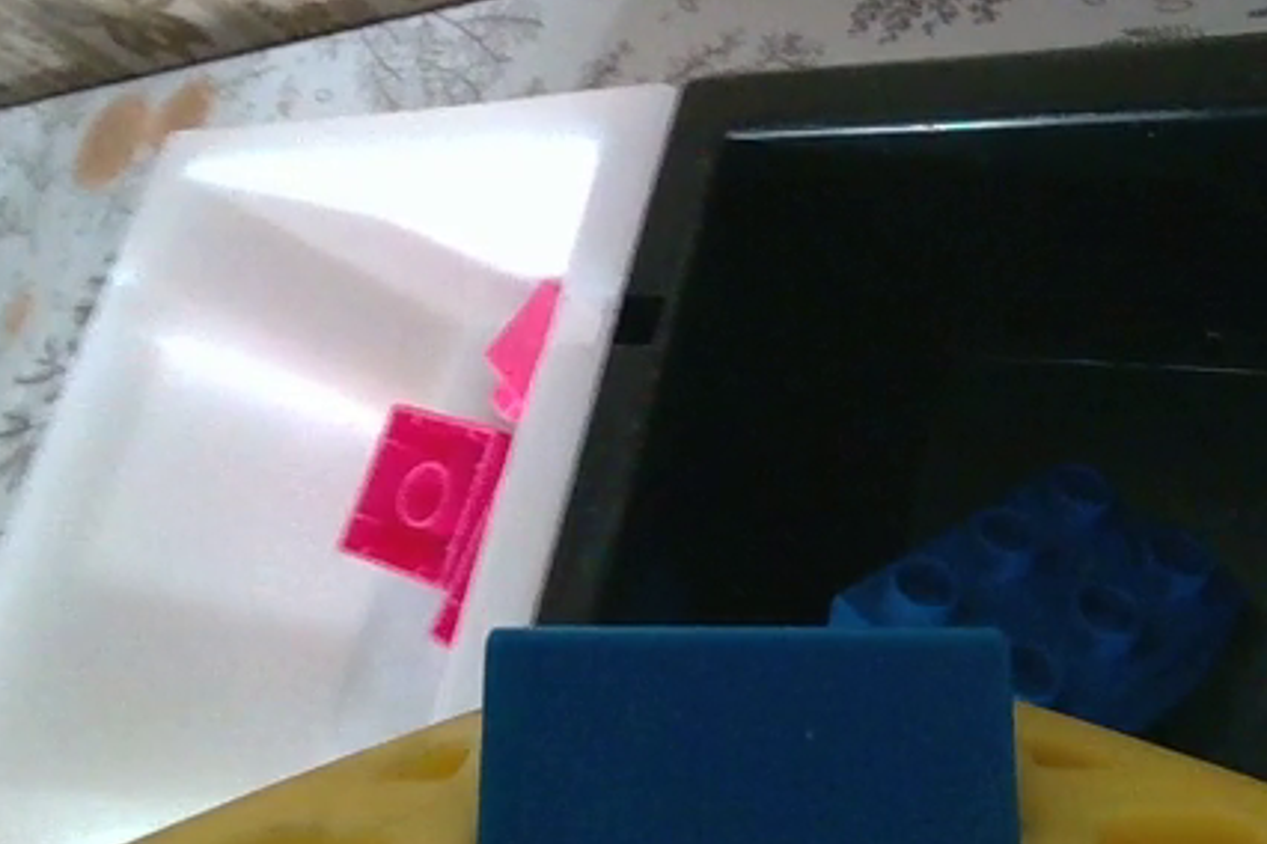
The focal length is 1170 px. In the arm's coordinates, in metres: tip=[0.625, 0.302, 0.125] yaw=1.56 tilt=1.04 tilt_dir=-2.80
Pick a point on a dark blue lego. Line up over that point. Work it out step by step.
Dark blue lego: pixel (750, 827)
Going straight down, the gripper lands at: (743, 762)
Error right in the picture ≈ 0.014 m
Error up in the picture ≈ -0.007 m
Picture right, in the arm's axes = (cos(yaw), sin(yaw)) = (cos(1.56), sin(1.56)) = (0.011, 1.000)
Picture up, in the arm's axes = (-sin(yaw), cos(yaw)) = (-1.000, 0.011)
Move = error right × picture right + error up × picture up = 0.014 × (0.011, 1.000) + (-0.007) × (-1.000, 0.011) = (0.007, 0.014) m
Target = tip + move = (0.625, 0.302) + (0.007, 0.014) = (0.632, 0.316) m
Distance to move = √(0.007² + 0.014²) = 0.016 m
Lined up to begin with (within 0.02 m)? 0.016 < 0.02, so yes
